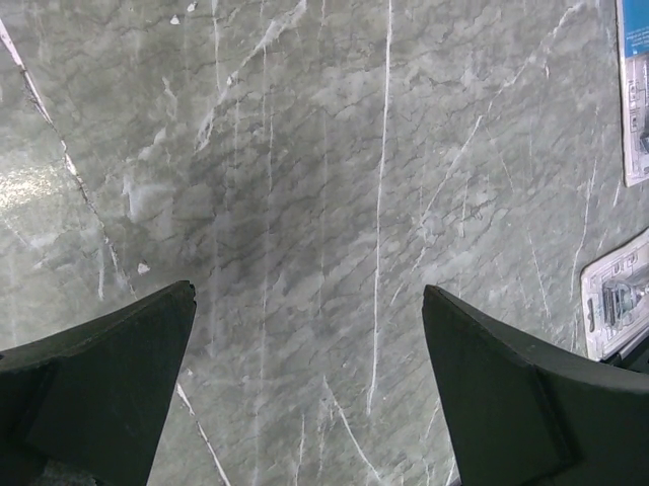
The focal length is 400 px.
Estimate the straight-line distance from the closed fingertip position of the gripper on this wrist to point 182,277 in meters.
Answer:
0.086

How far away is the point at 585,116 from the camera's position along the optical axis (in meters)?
0.342

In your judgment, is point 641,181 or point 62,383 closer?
point 62,383

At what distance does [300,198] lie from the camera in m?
0.229

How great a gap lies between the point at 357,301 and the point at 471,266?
0.101m

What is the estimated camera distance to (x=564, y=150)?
0.334 metres

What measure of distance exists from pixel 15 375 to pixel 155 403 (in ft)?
0.190

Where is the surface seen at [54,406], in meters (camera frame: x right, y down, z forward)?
(-0.050, 0.030, 0.072)

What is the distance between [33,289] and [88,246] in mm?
29

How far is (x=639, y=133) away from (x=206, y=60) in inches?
16.01

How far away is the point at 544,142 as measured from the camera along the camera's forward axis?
12.62 inches

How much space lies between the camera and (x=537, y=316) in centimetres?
34.1

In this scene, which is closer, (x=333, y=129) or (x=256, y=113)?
(x=256, y=113)

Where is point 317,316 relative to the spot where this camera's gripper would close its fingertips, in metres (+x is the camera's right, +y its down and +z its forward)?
(0.003, 0.026, 0.093)

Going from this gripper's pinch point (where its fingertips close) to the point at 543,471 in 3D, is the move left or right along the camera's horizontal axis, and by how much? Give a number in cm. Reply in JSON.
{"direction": "right", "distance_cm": 4.5}

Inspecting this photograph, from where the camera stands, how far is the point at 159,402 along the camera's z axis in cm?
11.9

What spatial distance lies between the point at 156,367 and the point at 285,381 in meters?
0.132

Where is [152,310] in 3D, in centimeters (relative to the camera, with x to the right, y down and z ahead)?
(-4.9, 1.9, 11.3)

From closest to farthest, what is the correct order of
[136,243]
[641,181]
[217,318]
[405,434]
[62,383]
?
[62,383]
[136,243]
[217,318]
[405,434]
[641,181]

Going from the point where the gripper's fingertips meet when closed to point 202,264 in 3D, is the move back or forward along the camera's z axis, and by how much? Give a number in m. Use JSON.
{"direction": "forward", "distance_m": 0.059}

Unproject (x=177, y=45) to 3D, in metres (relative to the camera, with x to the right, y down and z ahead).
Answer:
(-0.070, -0.098, 0.191)

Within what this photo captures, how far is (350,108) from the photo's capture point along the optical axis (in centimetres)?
23.7

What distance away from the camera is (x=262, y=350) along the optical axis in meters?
0.229

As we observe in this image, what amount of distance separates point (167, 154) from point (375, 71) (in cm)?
13.4

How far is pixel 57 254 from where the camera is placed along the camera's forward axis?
17.8 cm

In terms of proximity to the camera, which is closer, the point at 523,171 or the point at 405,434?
the point at 405,434

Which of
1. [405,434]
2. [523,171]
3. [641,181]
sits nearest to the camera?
[405,434]
